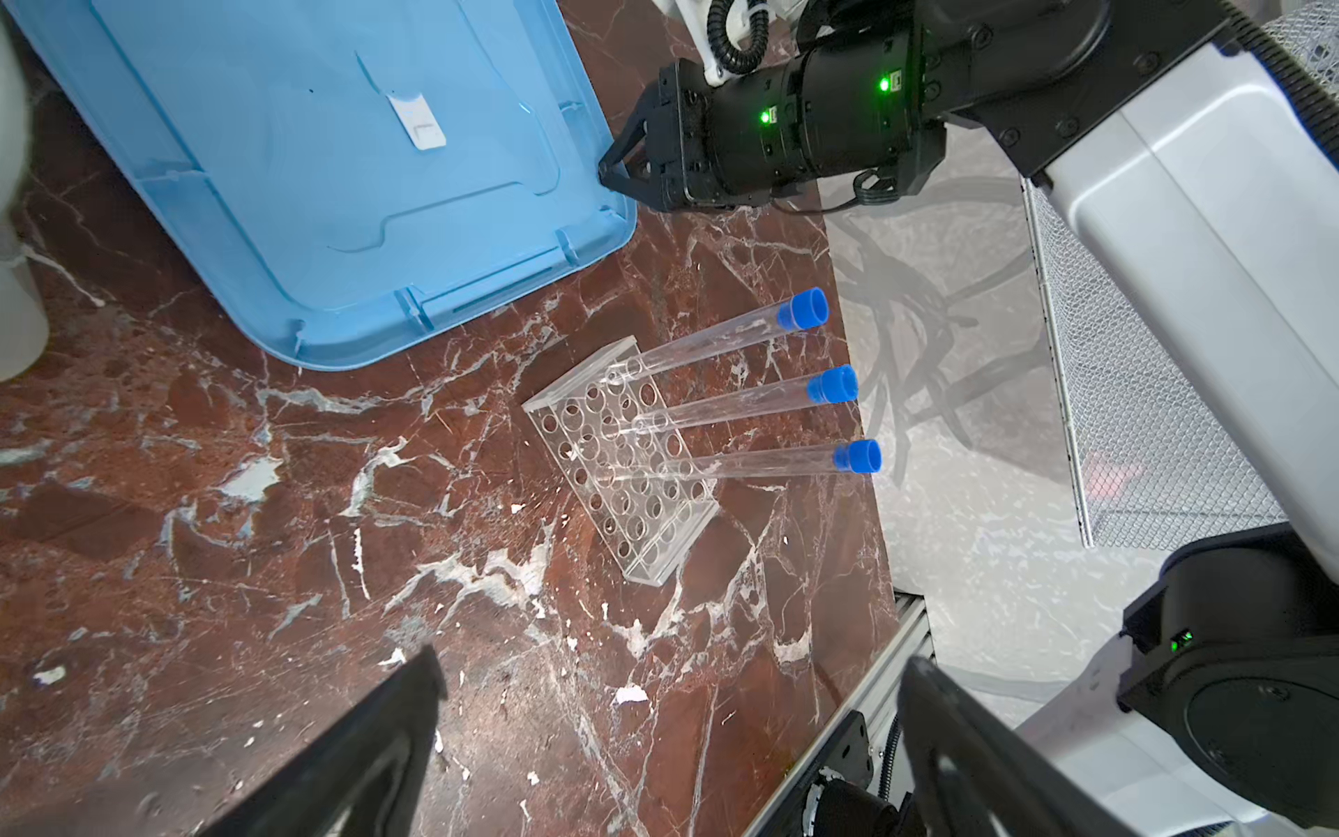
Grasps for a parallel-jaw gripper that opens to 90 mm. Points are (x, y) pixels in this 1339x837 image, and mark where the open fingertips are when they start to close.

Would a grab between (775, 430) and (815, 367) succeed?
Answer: Yes

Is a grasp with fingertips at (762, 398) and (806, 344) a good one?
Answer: Yes

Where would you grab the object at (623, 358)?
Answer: [[739, 491], [806, 370]]

